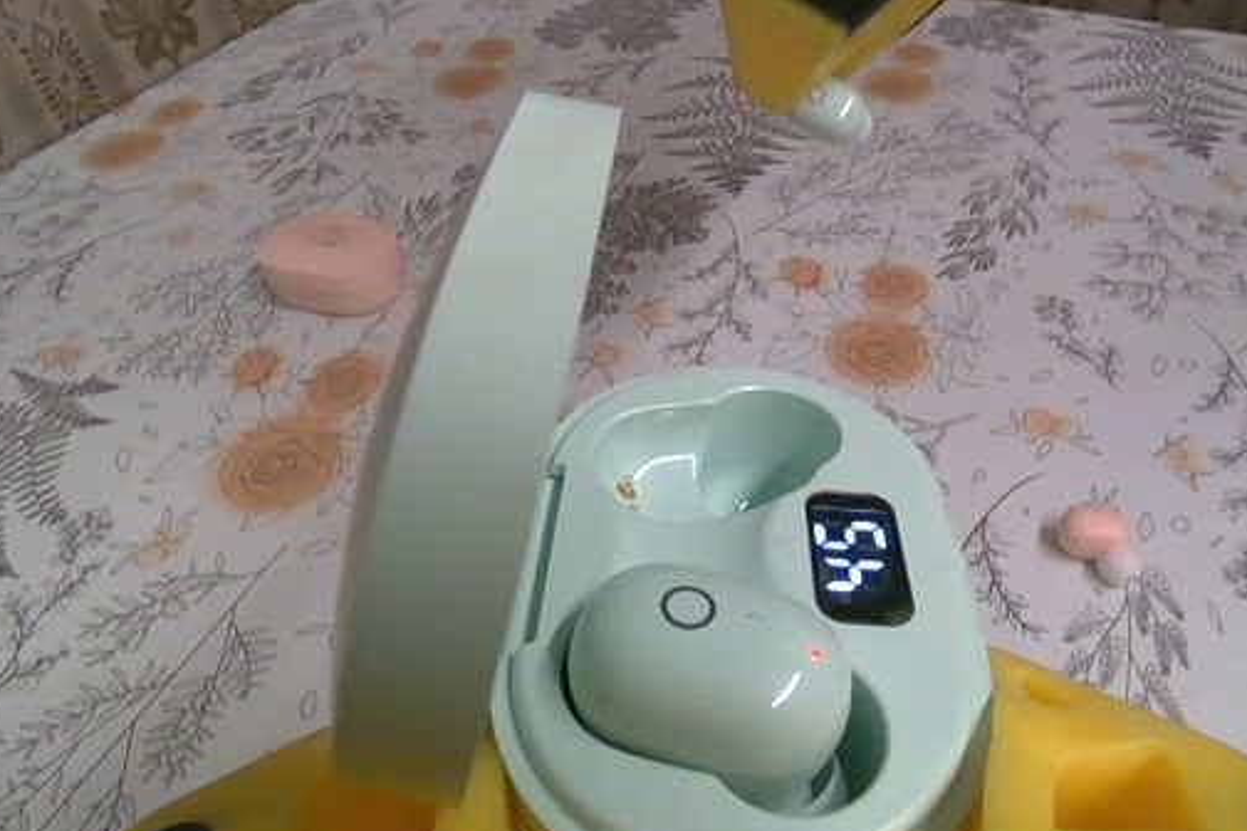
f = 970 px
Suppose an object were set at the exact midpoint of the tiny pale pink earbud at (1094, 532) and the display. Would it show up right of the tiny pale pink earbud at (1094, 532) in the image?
no
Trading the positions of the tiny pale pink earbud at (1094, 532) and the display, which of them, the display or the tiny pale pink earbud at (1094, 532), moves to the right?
the display
